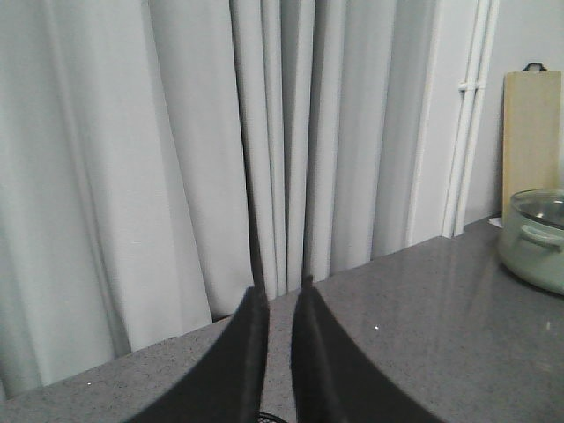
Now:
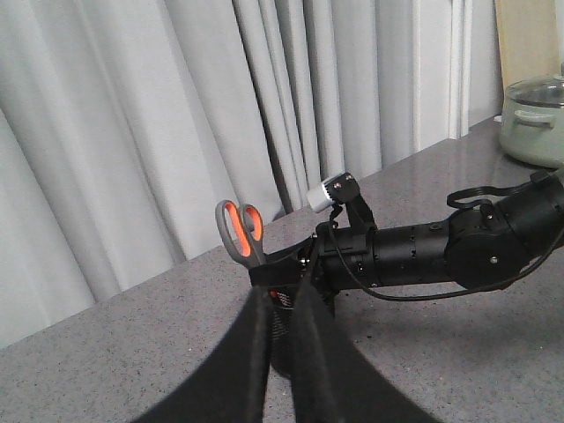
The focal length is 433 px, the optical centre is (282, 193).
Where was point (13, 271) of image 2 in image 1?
out of view
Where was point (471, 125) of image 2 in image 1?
[466, 224]
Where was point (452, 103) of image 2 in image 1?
[450, 200]
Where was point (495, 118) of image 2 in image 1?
[490, 220]
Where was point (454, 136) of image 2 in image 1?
[447, 234]
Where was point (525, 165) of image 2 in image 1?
[525, 284]
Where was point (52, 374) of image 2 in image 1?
out of view
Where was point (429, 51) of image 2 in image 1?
[433, 144]
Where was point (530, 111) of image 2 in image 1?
[538, 229]
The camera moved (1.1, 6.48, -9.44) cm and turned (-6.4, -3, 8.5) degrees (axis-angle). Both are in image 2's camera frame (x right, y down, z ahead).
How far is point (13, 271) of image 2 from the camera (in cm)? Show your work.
Same point in image 1: out of view, so can't triangulate
Estimated depth ≈ 58.2 cm
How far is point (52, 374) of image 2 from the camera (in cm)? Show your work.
Same point in image 1: out of view, so can't triangulate
Estimated depth ≈ 54.4 cm
